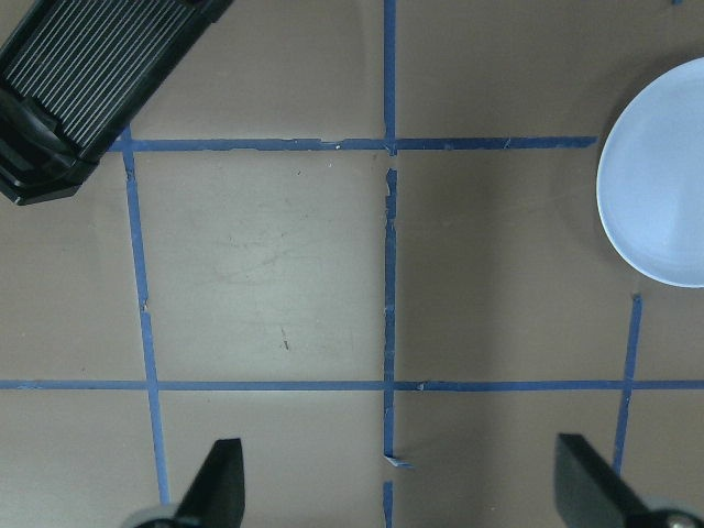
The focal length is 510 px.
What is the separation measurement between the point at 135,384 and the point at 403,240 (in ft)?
1.017

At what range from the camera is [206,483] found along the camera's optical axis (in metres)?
0.121

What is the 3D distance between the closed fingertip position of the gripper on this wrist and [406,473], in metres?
0.419

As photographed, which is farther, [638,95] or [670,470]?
[670,470]

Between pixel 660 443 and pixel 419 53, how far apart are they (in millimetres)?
462

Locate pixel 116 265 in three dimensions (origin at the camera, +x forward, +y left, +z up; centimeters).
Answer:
(49.3, 23.1, 0.0)

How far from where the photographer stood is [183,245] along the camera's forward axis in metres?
0.487

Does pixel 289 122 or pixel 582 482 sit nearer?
pixel 582 482

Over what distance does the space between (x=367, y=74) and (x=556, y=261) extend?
24.6 centimetres

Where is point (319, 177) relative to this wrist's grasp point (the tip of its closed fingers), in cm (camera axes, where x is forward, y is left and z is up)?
(31.0, 4.5, 13.9)

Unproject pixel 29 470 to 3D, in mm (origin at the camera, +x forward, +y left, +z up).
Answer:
(549, 352, -221)

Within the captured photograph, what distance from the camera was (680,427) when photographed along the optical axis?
0.525m

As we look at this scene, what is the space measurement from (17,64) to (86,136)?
0.268 feet

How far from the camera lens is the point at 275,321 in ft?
1.655

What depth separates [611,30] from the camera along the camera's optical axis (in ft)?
1.432

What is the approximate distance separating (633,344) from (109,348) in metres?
0.523

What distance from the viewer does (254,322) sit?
0.505 meters

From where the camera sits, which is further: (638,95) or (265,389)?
(265,389)

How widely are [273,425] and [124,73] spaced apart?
0.363 meters

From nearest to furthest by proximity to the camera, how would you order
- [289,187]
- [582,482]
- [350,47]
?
1. [582,482]
2. [350,47]
3. [289,187]

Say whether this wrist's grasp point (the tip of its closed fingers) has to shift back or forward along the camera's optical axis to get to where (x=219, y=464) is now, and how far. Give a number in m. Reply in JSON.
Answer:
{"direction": "back", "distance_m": 0.031}

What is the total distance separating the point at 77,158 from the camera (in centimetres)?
44.8

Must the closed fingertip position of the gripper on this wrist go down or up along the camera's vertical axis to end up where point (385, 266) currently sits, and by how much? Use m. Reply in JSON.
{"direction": "up", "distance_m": 0.057}

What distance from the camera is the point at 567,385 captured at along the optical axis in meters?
0.515

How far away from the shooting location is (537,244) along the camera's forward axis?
0.482 metres

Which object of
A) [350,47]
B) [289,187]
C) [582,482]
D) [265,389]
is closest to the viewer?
[582,482]

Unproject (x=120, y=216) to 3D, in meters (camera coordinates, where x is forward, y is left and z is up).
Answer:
(0.481, 0.221, 0.047)
